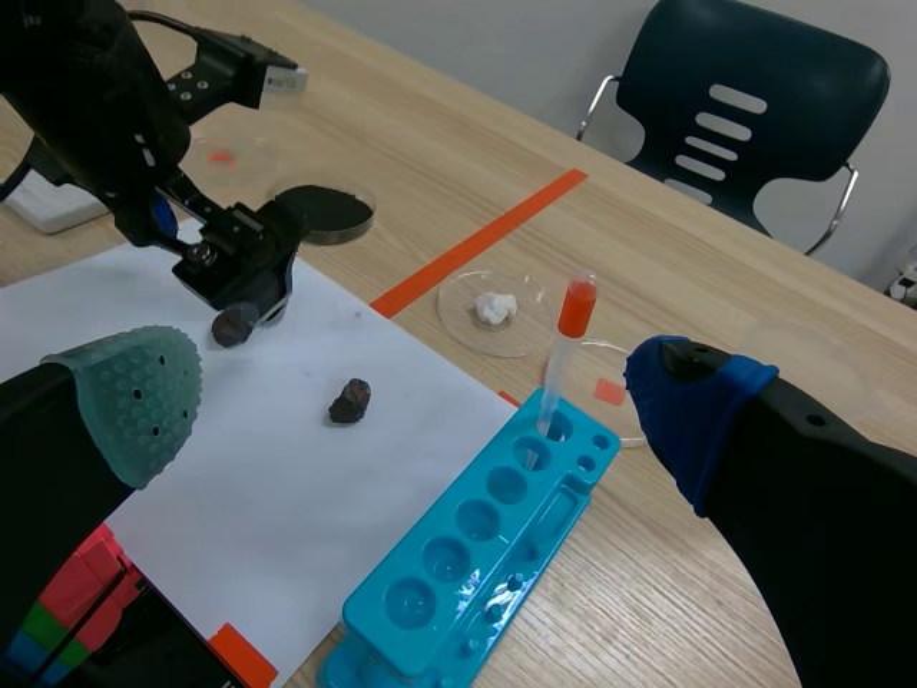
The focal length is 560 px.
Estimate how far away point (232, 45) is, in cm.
27.5
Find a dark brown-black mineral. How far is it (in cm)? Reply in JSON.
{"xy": [348, 407], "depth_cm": 33.0}
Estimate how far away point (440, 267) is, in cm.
45.6
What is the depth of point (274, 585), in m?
0.27
